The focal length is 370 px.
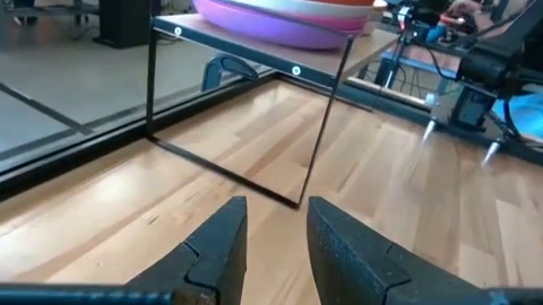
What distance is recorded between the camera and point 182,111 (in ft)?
1.650

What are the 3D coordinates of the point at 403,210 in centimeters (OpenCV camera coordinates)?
(15.0, 6.6, 42.8)

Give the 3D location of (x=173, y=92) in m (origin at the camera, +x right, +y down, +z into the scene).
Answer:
(-0.788, -0.486, 2.894)

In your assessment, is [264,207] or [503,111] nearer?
[264,207]

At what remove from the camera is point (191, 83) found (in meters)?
3.173

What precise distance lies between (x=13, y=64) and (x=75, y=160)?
301.2cm

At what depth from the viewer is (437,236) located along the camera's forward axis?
39.7 cm

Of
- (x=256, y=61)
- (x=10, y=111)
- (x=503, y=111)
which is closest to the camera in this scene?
(x=256, y=61)

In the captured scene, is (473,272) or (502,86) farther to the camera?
(502,86)

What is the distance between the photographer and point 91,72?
2.894 metres

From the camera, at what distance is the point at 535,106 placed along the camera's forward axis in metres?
1.831

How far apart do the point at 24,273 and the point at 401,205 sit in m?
0.379

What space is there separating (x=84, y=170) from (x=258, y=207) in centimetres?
18.1

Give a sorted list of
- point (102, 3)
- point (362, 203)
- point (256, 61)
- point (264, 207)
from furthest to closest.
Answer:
point (102, 3), point (362, 203), point (264, 207), point (256, 61)

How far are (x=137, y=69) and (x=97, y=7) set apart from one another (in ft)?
3.702

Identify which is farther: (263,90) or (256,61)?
(263,90)

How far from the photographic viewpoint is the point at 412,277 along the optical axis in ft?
0.207

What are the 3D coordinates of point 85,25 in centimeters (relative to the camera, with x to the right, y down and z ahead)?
(-206.9, -141.5, 391.1)

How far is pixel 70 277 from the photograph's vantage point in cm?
25.1

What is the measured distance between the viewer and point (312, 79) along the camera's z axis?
1.045 ft

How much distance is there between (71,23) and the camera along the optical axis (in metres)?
3.914

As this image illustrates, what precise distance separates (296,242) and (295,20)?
199 millimetres
